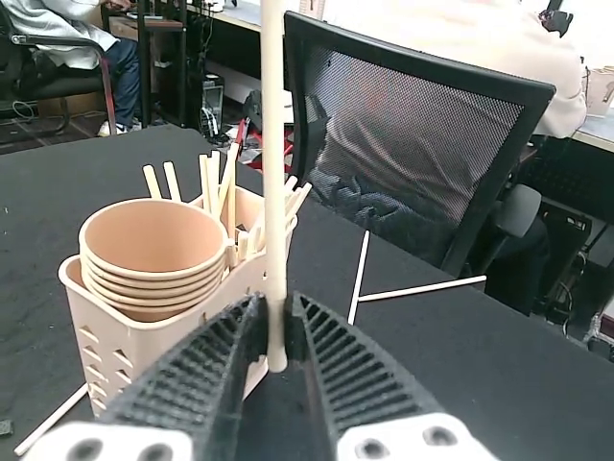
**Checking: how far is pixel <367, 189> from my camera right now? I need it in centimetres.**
91.4

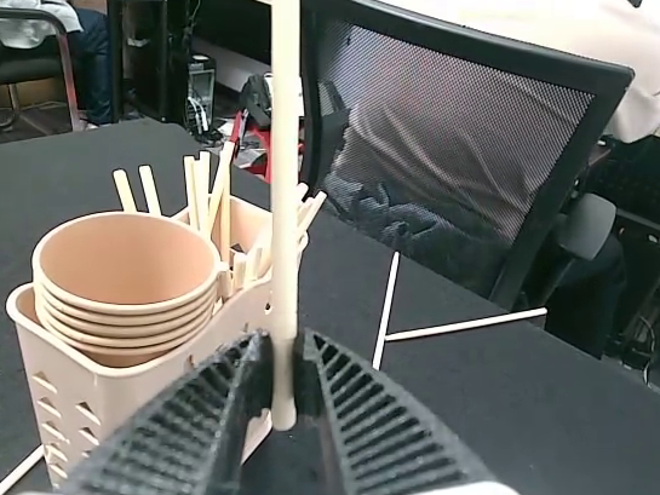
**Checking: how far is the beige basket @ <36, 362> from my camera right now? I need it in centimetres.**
22.9

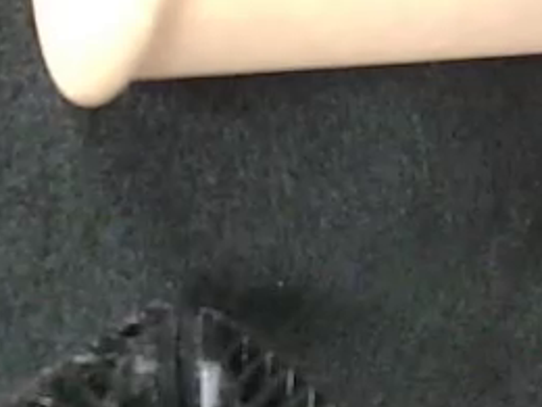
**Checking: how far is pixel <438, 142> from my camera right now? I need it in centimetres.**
16.1

